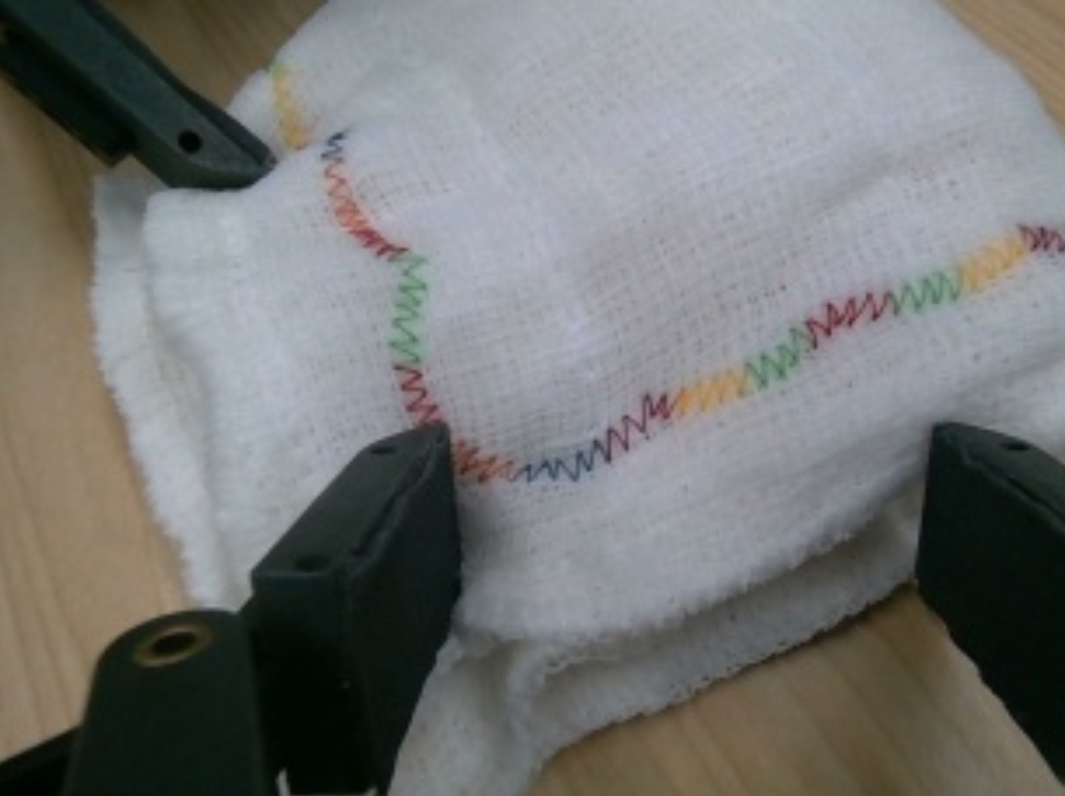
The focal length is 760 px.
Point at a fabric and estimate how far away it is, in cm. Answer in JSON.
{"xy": [679, 239], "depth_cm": 10.6}
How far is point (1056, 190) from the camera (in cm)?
9.8
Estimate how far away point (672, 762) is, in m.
0.098
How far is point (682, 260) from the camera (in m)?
0.106
